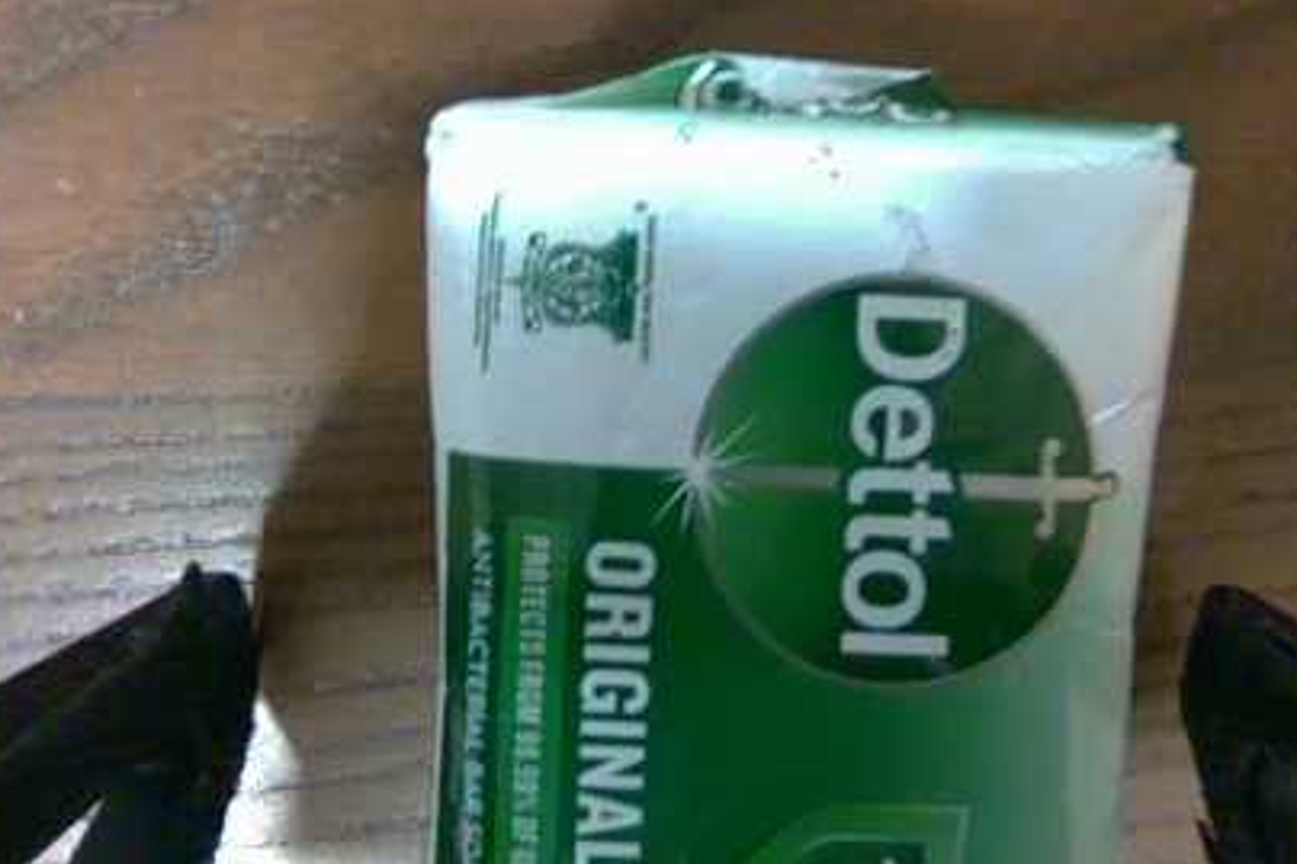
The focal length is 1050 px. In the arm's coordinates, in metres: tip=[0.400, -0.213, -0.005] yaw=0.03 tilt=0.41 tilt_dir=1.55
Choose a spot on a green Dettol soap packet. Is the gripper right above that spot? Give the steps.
Green Dettol soap packet: at (807, 451)
Spot straight below the gripper: (714, 667)
Gap right in the image ~ 0.006 m
Gap up in the image ~ 0.025 m
Image right, in the arm's axes = (cos(yaw), sin(yaw)) = (cos(0.03), sin(0.03)) = (1.000, 0.030)
Image up, in the arm's axes = (-sin(yaw), cos(yaw)) = (-0.030, 1.000)
Move = gap right * image right + gap up * image up = 0.006 * (1.000, 0.030) + 0.025 * (-0.030, 1.000) = (0.005, 0.025) m
New position = tip + move = (0.400, -0.213) + (0.005, 0.025) = (0.405, -0.188) m
Length of the move = sqrt(0.005**2 + 0.025**2) = 0.025 m
Lined up (within 0.02 m)? 0.025 >= 0.02, so no
